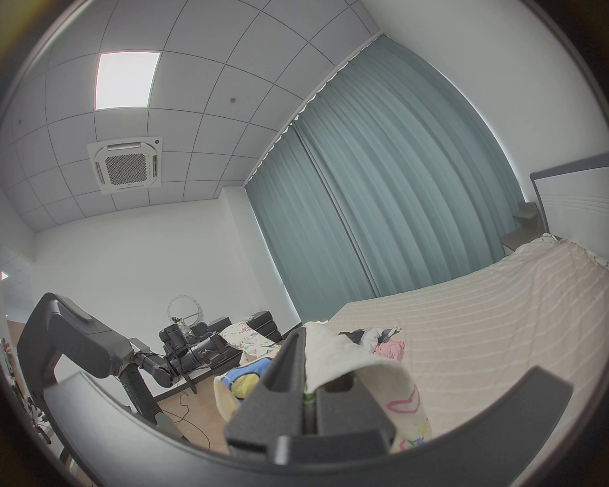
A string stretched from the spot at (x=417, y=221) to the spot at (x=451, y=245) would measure 0.39m.
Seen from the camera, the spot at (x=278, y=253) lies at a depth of 2.82m.
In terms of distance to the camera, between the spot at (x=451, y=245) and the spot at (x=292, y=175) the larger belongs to the spot at (x=292, y=175).
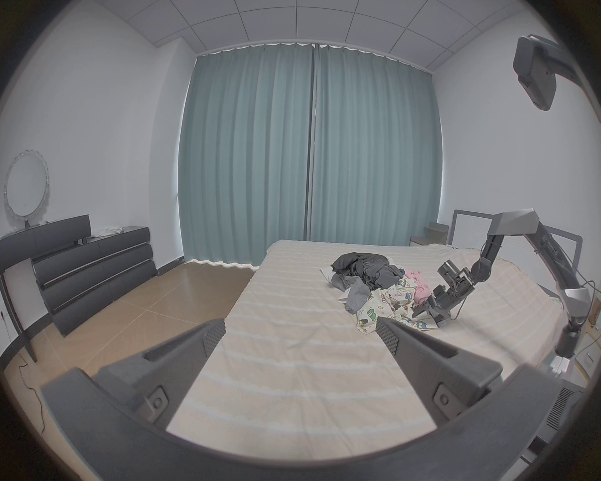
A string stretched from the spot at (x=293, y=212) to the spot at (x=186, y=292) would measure 1.32m.
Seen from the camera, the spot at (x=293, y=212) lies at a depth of 1.71m.
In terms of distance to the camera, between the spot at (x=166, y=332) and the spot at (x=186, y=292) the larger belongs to the spot at (x=186, y=292).
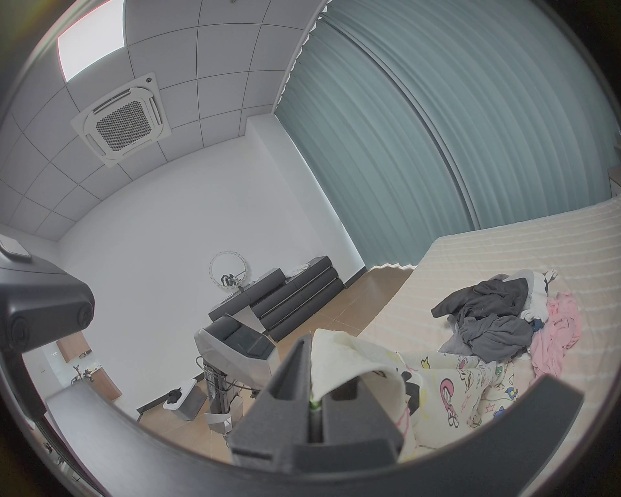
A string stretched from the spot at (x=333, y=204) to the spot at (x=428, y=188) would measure 1.33m.
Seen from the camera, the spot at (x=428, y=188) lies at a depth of 1.22m.
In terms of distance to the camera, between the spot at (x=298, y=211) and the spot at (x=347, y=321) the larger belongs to the spot at (x=298, y=211).
